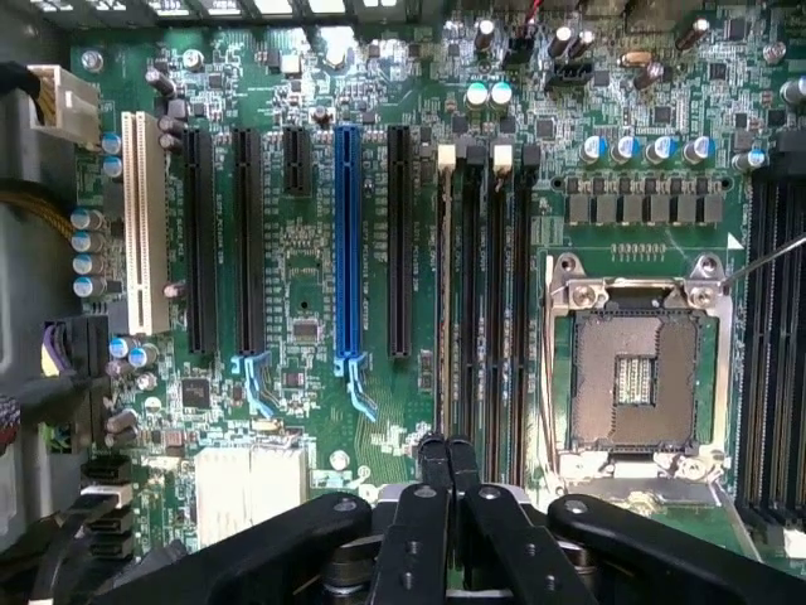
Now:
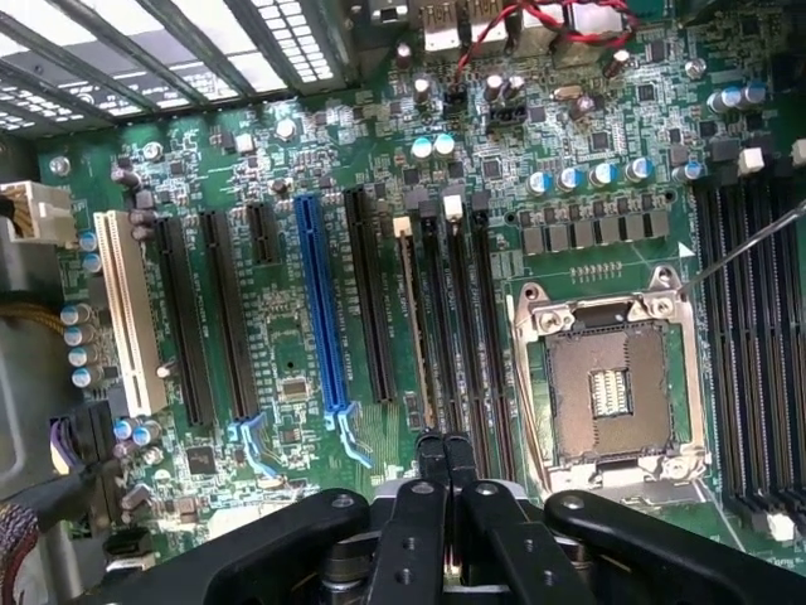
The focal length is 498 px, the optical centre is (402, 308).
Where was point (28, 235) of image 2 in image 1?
[49, 122]
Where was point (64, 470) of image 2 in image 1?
[54, 372]
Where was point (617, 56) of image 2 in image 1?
[697, 25]
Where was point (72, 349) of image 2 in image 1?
[78, 255]
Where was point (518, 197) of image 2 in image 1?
[568, 162]
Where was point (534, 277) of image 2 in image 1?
[573, 248]
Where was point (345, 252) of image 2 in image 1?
[379, 195]
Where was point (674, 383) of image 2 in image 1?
[702, 380]
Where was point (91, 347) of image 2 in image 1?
[98, 257]
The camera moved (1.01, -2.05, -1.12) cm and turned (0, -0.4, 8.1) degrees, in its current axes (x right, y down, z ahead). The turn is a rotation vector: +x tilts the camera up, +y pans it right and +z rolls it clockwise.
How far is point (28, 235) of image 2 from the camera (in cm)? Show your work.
Match in image 1: (49, 122)
Lens distortion: small
With the camera's turn undone = (49, 122) rotated by (0, 0.4, -8.1) degrees = (32, 174)
Shift in y = 174 − 235 = -61 px
Pixels from centre = 174 − 308 = -134 px
Depth = (focal length × move down − pixels from centre × move ahead) ÷ shift = (498 × (-2.05) − (-134) × (-1.12)) ÷ (-61) = (-1020.9 − 150.08) ÷ (-61) = -1170.98 ÷ (-61) = 19.2 cm
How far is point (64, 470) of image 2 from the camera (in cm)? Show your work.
Match in image 1: (54, 372)
Lens distortion: small
With the camera's turn undone = (54, 372) rotated by (0, 0.4, -8.1) degrees = (72, 420)
Shift in y = 420 − 470 = -50 px
Pixels from centre = 420 − 308 = 112 px
Depth = (focal length × move down − pixels from centre × move ahead) ÷ shift = (498 × (-2.05) − 112 × (-1.12)) ÷ (-50) = (-1020.9 − (-125.44)) ÷ (-50) = -895.46 ÷ (-50) = 17.9 cm
